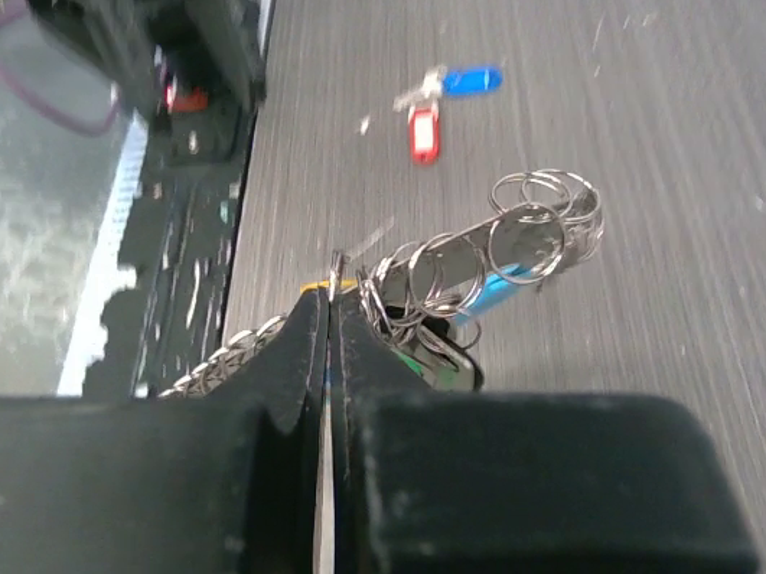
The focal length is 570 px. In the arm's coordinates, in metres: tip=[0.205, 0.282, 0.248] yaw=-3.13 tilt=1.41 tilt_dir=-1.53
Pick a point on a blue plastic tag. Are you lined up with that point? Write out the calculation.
Blue plastic tag: at (479, 80)
Going straight down, the gripper lands at: (414, 453)
Offset right in the picture ≈ 0.076 m
Offset up in the picture ≈ 0.287 m
Picture right, in the arm's axes = (cos(yaw), sin(yaw)) = (cos(-3.13), sin(-3.13)) = (-1.000, -0.012)
Picture up, in the arm's axes = (-sin(yaw), cos(yaw)) = (0.012, -1.000)
Move = offset right · picture right + offset up · picture up = 0.076 · (-1.000, -0.012) + 0.287 · (0.012, -1.000) = (-0.073, -0.288) m
Goal = tip + move = (0.205, 0.282) + (-0.073, -0.288) = (0.132, -0.006) m
Length of the move = √((-0.073)² + (-0.288)²) = 0.297 m
Lined up (within 0.02 m)? 0.297 ≥ 0.02, so no
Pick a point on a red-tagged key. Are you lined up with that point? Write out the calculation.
Red-tagged key: at (424, 116)
Going straight down, the gripper lands at: (414, 453)
Offset right in the picture ≈ 0.028 m
Offset up in the picture ≈ 0.257 m
Picture right, in the arm's axes = (cos(yaw), sin(yaw)) = (cos(-3.13), sin(-3.13)) = (-1.000, -0.012)
Picture up, in the arm's axes = (-sin(yaw), cos(yaw)) = (0.012, -1.000)
Move = offset right · picture right + offset up · picture up = 0.028 · (-1.000, -0.012) + 0.257 · (0.012, -1.000) = (-0.025, -0.257) m
Goal = tip + move = (0.205, 0.282) + (-0.025, -0.257) = (0.180, 0.025) m
Length of the move = √((-0.025)² + (-0.257)²) = 0.258 m
Lined up (within 0.02 m)? 0.258 ≥ 0.02, so no
